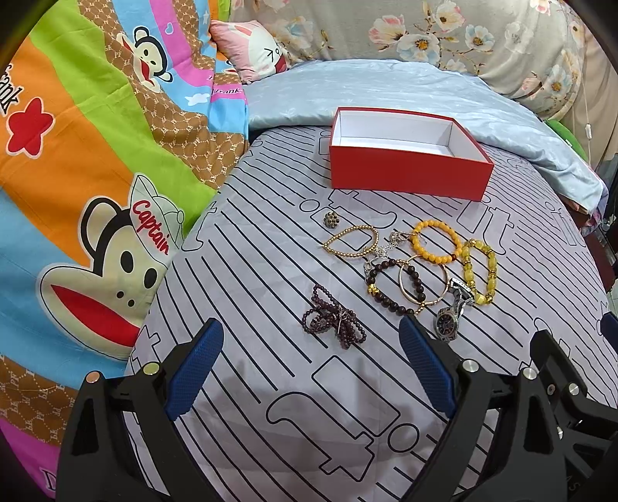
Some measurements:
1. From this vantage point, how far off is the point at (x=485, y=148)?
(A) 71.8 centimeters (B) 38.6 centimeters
(B)
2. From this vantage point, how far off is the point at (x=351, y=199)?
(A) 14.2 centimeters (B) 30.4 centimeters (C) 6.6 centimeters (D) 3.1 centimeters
(B)
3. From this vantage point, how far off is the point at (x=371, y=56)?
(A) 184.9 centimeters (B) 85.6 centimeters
(B)
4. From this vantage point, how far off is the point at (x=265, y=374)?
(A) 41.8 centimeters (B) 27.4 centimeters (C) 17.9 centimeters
(C)
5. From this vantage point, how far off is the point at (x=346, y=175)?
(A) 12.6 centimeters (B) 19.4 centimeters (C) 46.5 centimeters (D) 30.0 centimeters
(D)
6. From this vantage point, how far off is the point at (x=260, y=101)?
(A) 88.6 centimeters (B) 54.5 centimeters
(B)
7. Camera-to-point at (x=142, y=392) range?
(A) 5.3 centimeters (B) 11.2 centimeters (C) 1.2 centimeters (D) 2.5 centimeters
(A)
